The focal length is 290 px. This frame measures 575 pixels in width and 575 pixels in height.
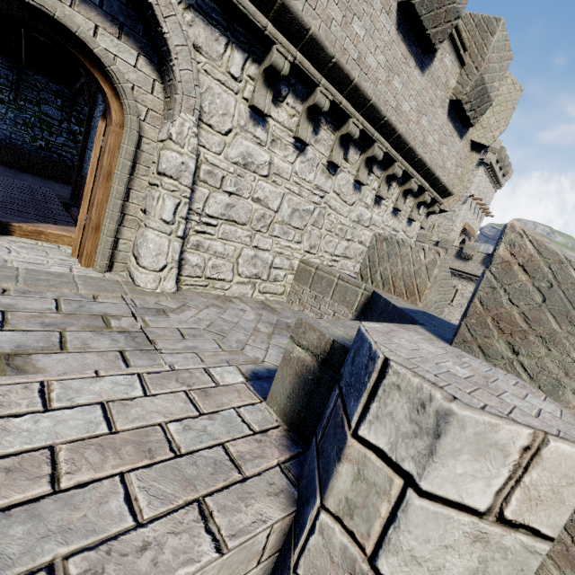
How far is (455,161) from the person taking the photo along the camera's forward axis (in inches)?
337

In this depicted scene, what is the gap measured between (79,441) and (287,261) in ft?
17.4

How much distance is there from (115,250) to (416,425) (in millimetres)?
4761

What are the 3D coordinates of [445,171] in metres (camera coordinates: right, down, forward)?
(4.61, -3.40, 8.40)

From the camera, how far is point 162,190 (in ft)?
12.9

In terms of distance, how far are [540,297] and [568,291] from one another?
0.13 meters

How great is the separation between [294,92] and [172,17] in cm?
210

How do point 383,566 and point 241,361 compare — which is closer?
point 383,566

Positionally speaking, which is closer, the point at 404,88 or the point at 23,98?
the point at 404,88

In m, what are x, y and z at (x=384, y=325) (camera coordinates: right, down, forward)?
(0.39, 0.15, 1.15)

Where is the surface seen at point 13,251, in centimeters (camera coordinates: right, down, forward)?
(-372, -49, 389)

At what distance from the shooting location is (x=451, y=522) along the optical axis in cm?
66

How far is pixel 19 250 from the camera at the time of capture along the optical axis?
400cm

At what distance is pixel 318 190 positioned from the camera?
603 centimetres

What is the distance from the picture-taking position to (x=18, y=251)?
156 inches

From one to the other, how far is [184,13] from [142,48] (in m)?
0.70

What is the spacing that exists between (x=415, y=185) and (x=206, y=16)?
6.09 metres

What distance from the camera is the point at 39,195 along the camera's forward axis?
8062mm

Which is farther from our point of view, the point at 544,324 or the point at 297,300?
the point at 297,300

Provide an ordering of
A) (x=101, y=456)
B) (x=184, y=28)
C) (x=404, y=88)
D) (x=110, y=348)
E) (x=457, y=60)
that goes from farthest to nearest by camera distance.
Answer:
(x=457, y=60), (x=404, y=88), (x=184, y=28), (x=110, y=348), (x=101, y=456)

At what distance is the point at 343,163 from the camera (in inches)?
245

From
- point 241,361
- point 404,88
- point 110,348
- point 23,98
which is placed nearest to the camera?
point 110,348

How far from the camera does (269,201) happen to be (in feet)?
17.5
